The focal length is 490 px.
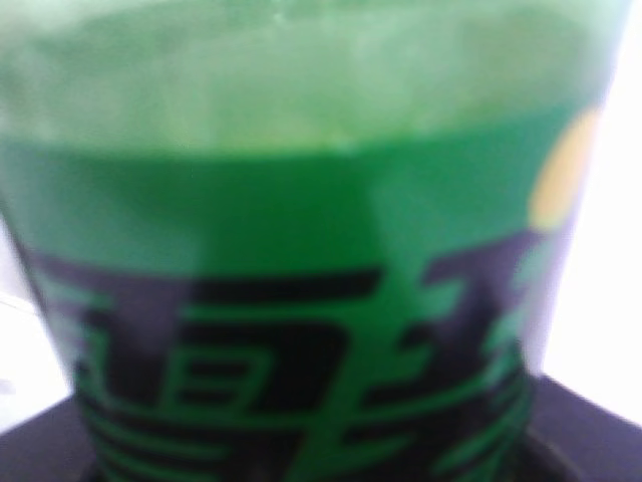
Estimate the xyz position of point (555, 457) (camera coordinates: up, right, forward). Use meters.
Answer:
(-0.027, 0.027, 0.058)

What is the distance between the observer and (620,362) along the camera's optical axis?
0.206m

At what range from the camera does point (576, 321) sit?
0.223 m

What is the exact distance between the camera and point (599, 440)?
62 millimetres

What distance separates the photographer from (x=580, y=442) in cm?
6.2

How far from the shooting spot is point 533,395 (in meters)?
0.074

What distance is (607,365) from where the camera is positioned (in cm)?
20.4

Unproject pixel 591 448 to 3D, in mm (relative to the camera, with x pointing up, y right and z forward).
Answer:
(-27, 32, 60)

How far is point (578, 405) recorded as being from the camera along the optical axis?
0.236ft

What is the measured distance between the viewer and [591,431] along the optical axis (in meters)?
0.064

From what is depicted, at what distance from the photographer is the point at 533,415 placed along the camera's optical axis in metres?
0.069
